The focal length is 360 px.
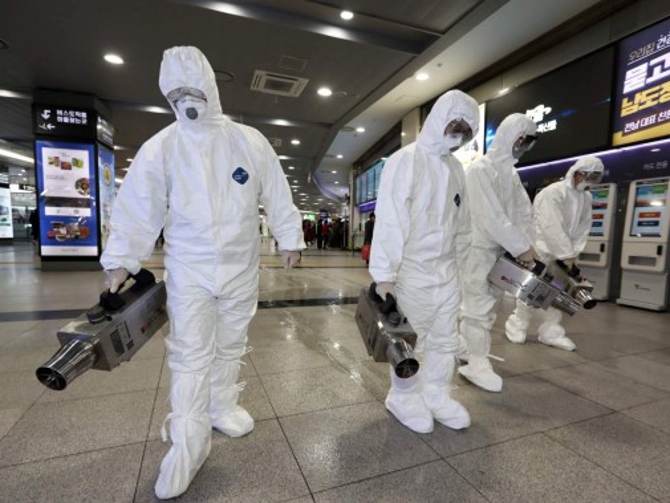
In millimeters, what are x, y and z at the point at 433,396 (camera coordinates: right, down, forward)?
(511, 750, 1833)

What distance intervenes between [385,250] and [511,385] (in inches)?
55.6

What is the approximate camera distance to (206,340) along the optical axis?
4.73ft

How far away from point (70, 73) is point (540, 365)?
8.06 metres

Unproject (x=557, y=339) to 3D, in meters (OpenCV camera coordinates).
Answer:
(1.95, 0.76, 3.04)

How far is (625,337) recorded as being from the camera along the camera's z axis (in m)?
3.27

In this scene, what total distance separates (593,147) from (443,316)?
440cm

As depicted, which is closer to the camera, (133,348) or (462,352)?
(133,348)

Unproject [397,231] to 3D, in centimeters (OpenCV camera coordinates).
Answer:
(29, -9, 165)

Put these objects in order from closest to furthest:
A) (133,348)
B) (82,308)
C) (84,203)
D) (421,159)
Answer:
(133,348) < (421,159) < (82,308) < (84,203)

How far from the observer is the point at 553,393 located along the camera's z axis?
217 centimetres

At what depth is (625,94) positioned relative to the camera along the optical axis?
4276 millimetres

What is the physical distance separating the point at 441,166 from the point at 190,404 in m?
1.54

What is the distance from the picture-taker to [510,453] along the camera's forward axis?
157cm

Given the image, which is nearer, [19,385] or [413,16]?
[19,385]

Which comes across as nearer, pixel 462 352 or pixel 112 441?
pixel 112 441

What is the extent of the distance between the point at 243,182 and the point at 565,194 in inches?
116

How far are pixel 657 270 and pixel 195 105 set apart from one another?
17.2 ft

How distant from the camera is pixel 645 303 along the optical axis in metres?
4.33

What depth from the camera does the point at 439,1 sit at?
4.23 m

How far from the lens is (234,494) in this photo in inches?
52.9

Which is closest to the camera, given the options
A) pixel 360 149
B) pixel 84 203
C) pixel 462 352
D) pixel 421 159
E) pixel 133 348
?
pixel 133 348

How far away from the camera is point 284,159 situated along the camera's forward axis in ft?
43.9
